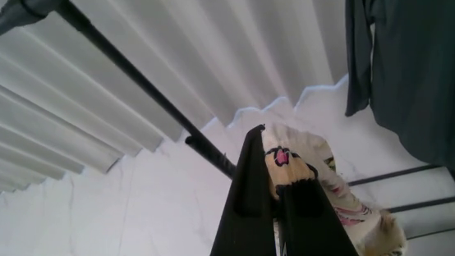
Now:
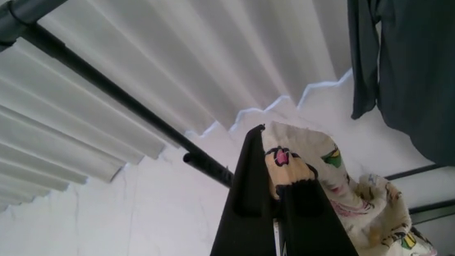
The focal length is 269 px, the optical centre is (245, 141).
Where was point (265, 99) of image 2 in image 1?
[264, 99]
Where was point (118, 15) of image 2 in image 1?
[129, 7]
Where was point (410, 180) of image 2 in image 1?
[398, 180]
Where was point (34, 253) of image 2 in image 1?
[25, 240]
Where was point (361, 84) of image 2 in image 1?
[355, 83]
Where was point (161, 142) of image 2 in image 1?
[160, 135]
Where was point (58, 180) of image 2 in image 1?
[55, 168]
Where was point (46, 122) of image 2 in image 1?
[49, 108]
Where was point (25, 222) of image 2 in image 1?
[18, 209]
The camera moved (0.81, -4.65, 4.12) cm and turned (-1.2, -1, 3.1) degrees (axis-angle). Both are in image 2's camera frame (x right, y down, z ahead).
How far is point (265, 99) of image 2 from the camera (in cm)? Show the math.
Match in image 1: (264, 99)
Lens distortion: small
Corrected for the turn = (264, 99) rotated by (1.2, 1, -3.1) degrees = (266, 92)
Parallax in y = 92 - 99 = -7 px, too small to triangulate
Estimated depth: about 143.2 cm
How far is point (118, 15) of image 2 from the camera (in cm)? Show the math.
Match in image 1: (129, 7)
Lens distortion: small
Corrected for the turn = (129, 7) rotated by (1.2, 1, -3.1) degrees = (126, 7)
Parallax in x = 126 - 118 = 8 px, too small to triangulate
Estimated depth: about 90.7 cm
